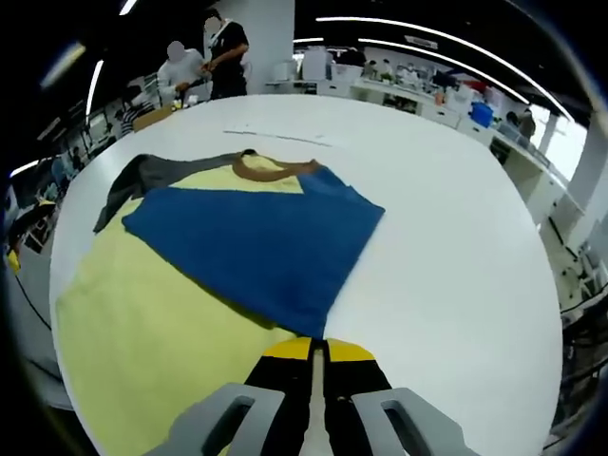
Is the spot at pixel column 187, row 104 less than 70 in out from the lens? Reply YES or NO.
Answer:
YES
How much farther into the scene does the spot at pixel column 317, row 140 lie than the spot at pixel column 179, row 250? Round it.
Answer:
7 in
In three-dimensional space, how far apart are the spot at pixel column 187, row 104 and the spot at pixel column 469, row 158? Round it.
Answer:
63 in
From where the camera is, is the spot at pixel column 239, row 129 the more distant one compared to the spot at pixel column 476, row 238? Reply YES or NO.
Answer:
YES
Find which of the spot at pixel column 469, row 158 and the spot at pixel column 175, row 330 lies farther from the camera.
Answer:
The spot at pixel column 469, row 158
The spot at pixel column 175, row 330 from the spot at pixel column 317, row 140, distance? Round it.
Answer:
14 in
